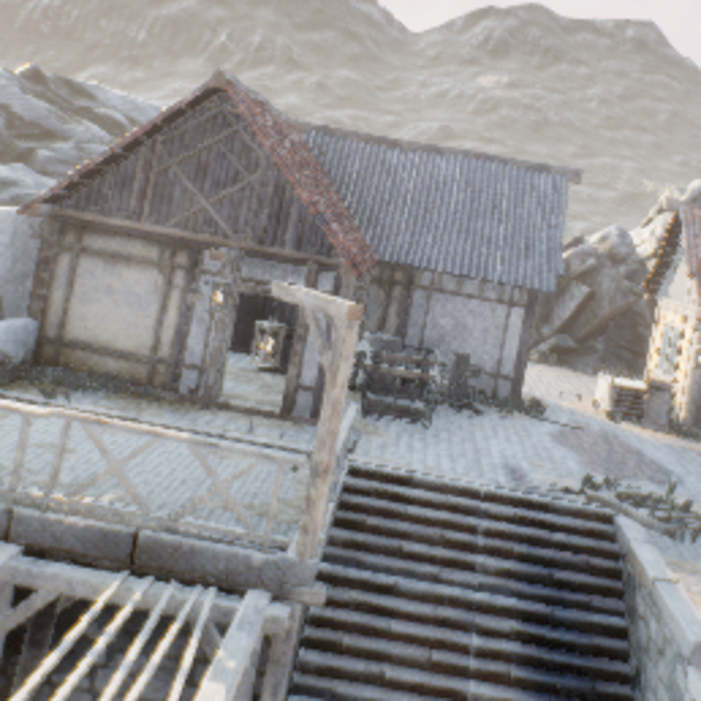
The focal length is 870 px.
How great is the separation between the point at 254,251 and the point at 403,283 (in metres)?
6.02

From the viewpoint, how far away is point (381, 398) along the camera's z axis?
1948cm

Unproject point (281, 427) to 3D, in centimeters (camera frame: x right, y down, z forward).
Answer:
(-117, 125, 1618)

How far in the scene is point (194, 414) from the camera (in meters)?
16.1

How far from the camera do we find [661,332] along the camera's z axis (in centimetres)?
2427

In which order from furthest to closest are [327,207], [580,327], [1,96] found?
[1,96] → [580,327] → [327,207]

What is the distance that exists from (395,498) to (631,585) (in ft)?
12.3

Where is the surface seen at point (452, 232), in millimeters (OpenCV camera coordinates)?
(2539, -2978, 21064)

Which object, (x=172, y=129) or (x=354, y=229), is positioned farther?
(x=354, y=229)

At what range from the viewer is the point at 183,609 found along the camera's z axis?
378 inches

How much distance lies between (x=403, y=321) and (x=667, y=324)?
7852 mm

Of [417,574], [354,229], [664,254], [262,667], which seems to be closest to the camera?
[262,667]

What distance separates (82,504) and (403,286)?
39.4ft

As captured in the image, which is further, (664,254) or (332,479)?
(664,254)

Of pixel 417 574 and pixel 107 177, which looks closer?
pixel 417 574

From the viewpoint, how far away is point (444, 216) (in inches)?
837

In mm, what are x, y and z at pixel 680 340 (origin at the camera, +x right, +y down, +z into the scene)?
(8684, -325, 22445)

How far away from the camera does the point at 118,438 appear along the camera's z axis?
46.1 ft

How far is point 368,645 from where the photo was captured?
12.6m

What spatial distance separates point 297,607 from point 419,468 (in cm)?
461

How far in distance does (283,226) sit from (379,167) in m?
6.85

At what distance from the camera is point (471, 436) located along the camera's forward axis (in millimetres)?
17938

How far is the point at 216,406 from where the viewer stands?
54.9 ft
